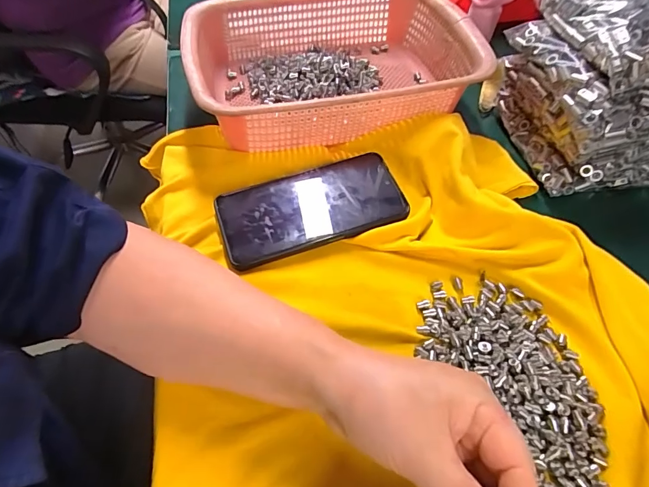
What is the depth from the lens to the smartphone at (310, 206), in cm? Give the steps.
Opposite edges: (221, 238), (399, 187)
True size parallel to the image plane: about 16.6 cm
Size in pixels = sqrt((399 - 221)^2 + (238 - 187)^2) = 185 px
Focal length: about 400 px
Depth = focal length * true size / size in pixels = 400 * 16.6 / 185 = 35.9 cm
